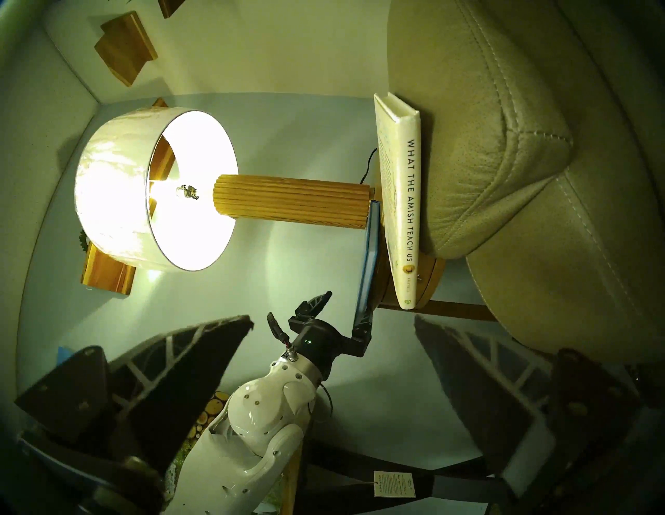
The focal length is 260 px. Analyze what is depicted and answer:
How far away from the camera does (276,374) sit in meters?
0.33

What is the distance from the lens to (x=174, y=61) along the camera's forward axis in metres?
1.11

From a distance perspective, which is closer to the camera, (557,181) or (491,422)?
(491,422)

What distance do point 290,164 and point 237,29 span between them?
0.65 m

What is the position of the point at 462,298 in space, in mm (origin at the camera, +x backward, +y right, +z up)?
(-948, 521, -181)

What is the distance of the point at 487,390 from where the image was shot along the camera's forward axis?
6.4cm

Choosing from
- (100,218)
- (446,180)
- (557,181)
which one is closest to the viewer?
(557,181)

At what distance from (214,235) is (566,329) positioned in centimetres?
95.0

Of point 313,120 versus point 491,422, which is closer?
point 491,422

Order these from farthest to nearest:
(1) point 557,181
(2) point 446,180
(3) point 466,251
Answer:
(3) point 466,251 > (2) point 446,180 > (1) point 557,181

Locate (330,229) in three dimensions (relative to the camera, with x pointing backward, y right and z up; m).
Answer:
(-1.045, 0.005, 0.097)

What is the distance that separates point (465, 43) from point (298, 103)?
134.4cm

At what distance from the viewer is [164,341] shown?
2.98 inches

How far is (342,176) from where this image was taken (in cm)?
112.2

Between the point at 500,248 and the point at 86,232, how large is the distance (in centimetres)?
84.5

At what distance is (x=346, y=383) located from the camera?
86.5 centimetres

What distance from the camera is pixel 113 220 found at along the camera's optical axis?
509mm

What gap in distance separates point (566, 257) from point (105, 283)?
131.4cm

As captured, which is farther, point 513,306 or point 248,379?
point 248,379

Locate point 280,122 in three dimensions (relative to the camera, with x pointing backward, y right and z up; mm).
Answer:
(-1233, -242, 654)

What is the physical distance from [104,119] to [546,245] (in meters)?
2.17

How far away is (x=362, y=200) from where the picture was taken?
2.066 ft

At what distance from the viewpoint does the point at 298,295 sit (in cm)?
97.1
